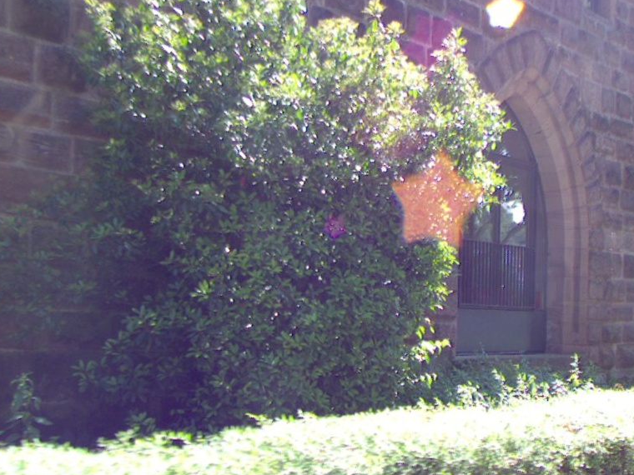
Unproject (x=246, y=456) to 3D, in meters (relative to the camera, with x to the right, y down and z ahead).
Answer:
(-0.66, 1.95, 7.50)

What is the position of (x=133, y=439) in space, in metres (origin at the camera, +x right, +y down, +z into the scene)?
(-1.61, 1.70, 7.05)

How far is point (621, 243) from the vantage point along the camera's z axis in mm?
15886

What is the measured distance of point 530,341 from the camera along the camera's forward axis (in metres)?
14.7

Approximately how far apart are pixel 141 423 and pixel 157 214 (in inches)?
72.3

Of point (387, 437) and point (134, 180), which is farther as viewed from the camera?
point (134, 180)

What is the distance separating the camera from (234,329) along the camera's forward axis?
7116 mm

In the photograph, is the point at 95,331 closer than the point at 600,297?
Yes

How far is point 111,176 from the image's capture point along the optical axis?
8.36 m

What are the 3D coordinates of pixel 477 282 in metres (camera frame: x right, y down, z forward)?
(2.58, 0.72, 13.55)

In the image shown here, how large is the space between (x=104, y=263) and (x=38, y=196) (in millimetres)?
975

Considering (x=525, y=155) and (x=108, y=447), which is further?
(x=525, y=155)

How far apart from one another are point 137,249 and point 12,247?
1.61 metres

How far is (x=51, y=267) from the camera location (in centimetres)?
784

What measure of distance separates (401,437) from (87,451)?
3.08 m

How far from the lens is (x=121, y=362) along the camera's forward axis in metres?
6.94

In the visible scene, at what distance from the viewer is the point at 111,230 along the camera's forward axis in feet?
27.0

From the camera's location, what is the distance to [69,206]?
7.79m

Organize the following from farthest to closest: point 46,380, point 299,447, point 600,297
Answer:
point 600,297, point 299,447, point 46,380

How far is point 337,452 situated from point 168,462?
5.74 ft

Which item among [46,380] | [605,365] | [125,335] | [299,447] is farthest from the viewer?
[605,365]

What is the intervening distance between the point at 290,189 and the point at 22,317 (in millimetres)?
2749

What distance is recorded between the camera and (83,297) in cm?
682
